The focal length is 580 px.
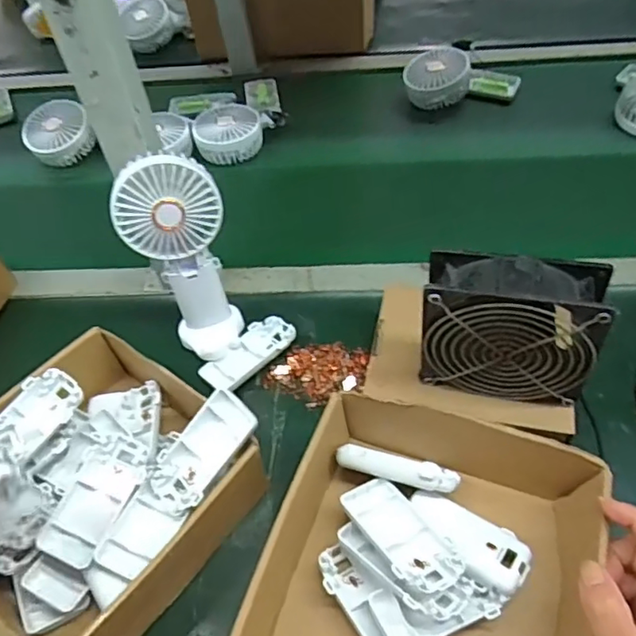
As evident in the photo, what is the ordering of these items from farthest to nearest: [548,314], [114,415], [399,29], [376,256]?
[399,29], [376,256], [114,415], [548,314]

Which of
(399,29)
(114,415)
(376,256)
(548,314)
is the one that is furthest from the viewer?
(399,29)

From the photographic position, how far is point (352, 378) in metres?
0.54

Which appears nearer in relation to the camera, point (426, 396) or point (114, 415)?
point (426, 396)

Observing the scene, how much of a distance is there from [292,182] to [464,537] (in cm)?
53.3

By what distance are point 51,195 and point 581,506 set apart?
892mm

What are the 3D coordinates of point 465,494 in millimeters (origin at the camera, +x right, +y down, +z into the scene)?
(121, 145, 478)

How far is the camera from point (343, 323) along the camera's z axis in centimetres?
58.1

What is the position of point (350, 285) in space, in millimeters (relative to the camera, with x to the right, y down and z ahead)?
(35, -34, 608)

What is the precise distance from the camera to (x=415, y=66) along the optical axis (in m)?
0.80

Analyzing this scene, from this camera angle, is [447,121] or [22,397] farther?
[447,121]

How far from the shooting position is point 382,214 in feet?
2.58

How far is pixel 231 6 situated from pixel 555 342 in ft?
2.28

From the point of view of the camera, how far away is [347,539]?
1.388 feet

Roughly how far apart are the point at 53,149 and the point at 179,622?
0.61m

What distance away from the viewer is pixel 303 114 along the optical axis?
2.665 feet

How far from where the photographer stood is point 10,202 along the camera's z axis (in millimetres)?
964

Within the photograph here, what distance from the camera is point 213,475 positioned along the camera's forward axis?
0.43 m

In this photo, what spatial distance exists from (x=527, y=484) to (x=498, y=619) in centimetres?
10.3

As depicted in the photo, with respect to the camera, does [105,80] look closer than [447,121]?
Yes

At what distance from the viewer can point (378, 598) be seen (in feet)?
1.31

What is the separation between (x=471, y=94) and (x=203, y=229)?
509 millimetres

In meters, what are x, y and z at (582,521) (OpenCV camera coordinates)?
(0.191, 0.146, 0.419)
